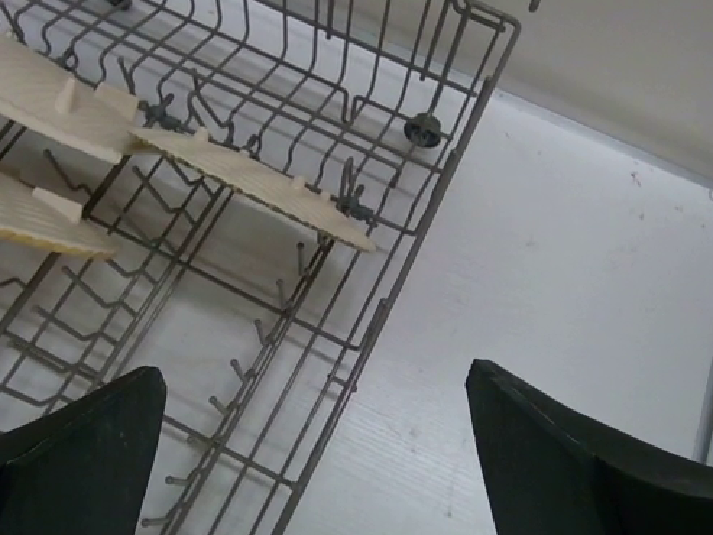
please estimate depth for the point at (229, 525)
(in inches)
roughly 15.9 in
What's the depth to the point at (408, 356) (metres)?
roughly 0.473 m
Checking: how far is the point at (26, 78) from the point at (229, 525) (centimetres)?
roughly 33.0 cm
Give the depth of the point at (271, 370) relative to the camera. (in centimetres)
roughly 45.4 cm
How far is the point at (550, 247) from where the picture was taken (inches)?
roughly 20.8 in
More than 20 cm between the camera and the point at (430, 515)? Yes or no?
yes
